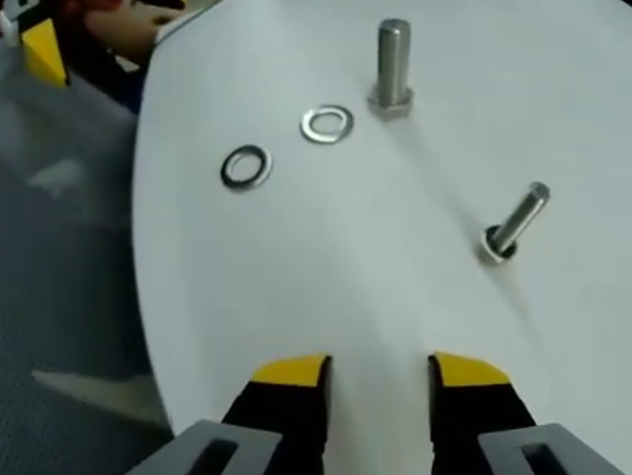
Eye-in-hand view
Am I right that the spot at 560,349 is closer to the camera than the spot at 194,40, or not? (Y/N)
Y
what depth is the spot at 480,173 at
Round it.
17 cm
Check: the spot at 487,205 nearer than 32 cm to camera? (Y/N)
Y
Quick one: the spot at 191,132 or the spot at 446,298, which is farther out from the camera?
The spot at 191,132
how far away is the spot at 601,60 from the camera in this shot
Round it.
21 cm
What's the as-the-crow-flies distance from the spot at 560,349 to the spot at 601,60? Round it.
37 cm
